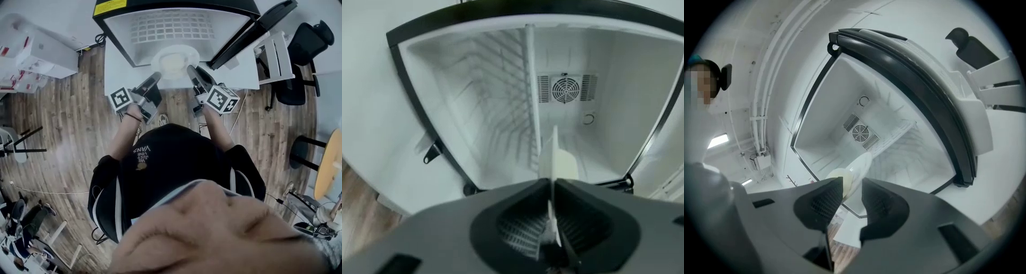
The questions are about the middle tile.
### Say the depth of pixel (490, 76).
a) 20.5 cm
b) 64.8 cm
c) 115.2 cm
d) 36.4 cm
d) 36.4 cm

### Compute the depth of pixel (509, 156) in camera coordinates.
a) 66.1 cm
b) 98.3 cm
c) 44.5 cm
c) 44.5 cm

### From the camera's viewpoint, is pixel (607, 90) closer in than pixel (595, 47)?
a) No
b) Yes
a) No

